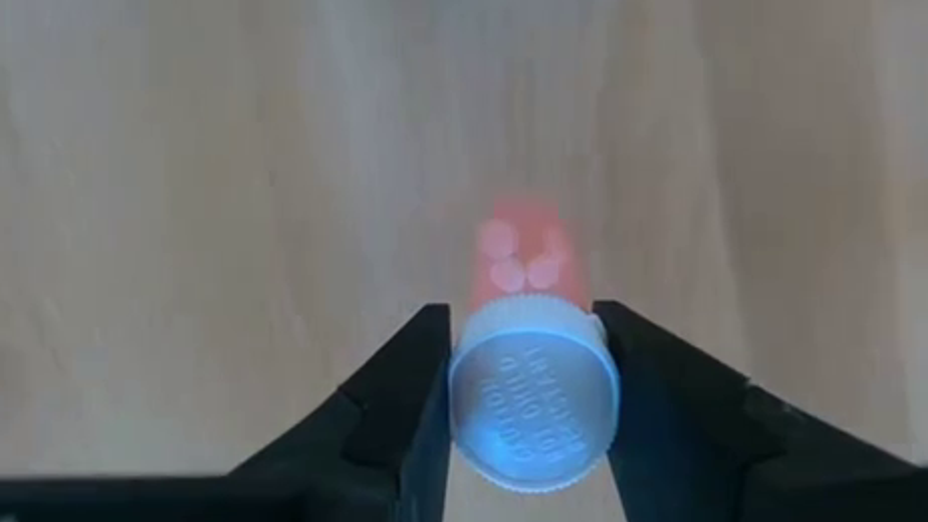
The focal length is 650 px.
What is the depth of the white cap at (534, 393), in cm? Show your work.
Physical span ≈ 2.8 cm
Endpoints: (534, 296), (534, 490)
Apparent span = 490 - 296 = 194 px
Depth = focal length × physical span / apparent span = 650 × 2.8 / 194 = 9.4 cm
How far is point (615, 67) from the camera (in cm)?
17.7
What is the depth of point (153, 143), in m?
0.20
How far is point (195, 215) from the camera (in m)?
0.20
